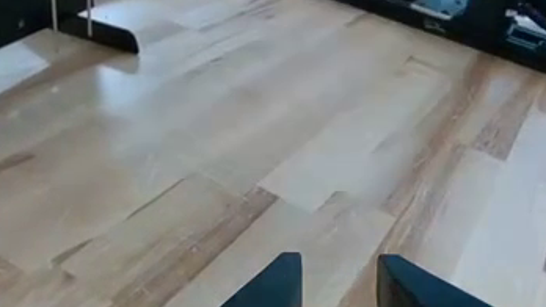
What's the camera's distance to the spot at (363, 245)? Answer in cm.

29.8

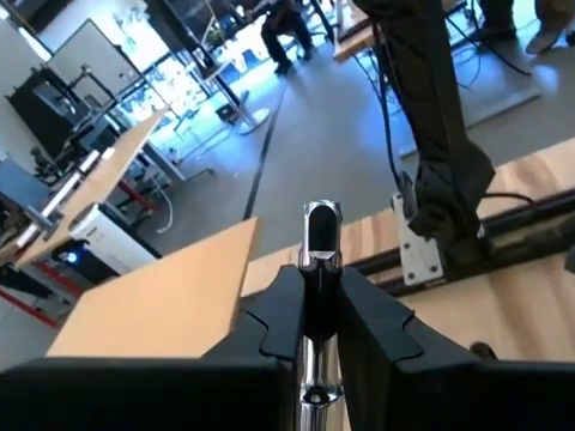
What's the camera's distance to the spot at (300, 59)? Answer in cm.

468.5

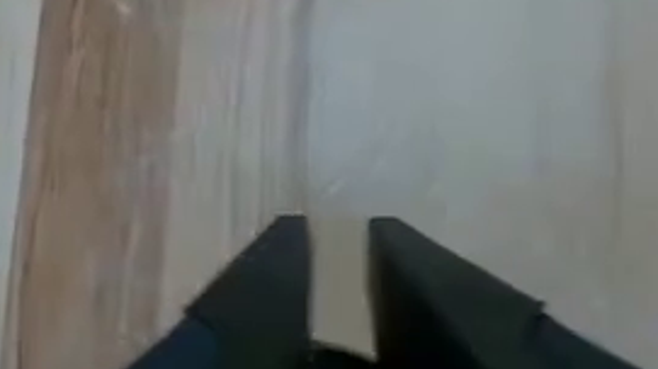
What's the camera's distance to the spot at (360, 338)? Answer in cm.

16.3

